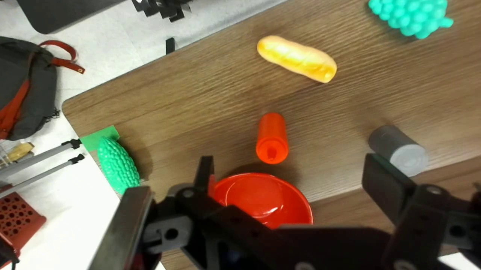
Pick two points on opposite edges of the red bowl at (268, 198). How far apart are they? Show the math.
Physical size ≈ 13.5 cm
Opposite edges: (224, 178), (312, 221)
Apparent size = √((312 − 224)² + (221 − 178)²) = 98 px
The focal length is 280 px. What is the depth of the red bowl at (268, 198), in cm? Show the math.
Distance = focal length × physical size ÷ apparent size = 280 × 13.5 ÷ 98 = 38.6 cm
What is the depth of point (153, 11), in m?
0.320
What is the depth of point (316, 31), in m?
0.333
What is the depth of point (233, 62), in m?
0.355
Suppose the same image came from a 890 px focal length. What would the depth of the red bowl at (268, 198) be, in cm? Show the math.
Distance = focal length × physical size ÷ apparent size = 890 × 13.5 ÷ 98 = 122.6 cm
